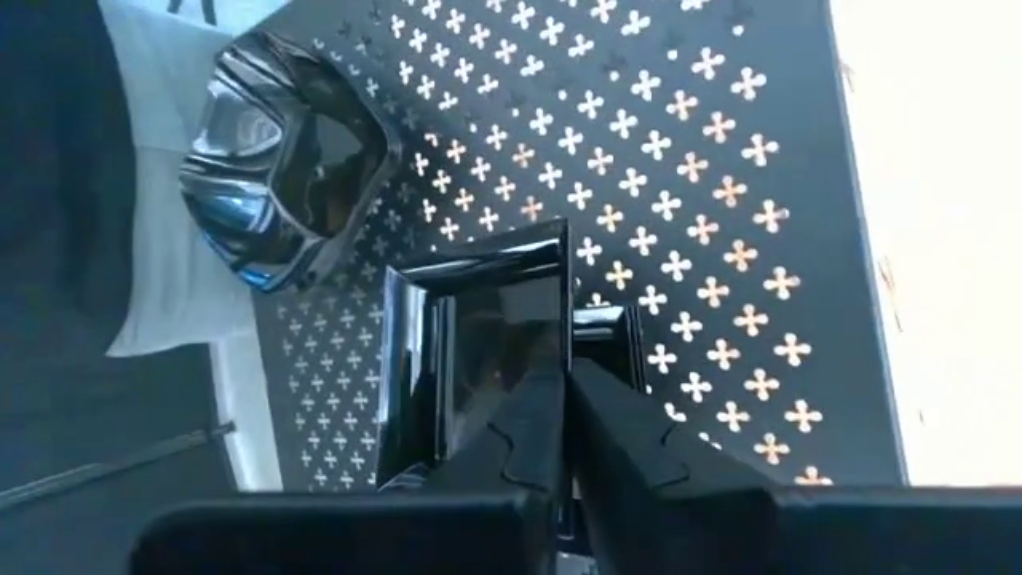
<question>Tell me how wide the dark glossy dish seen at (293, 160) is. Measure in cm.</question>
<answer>Maybe 7 cm.</answer>
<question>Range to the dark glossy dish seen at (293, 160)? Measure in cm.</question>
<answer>16 cm, roughly.</answer>
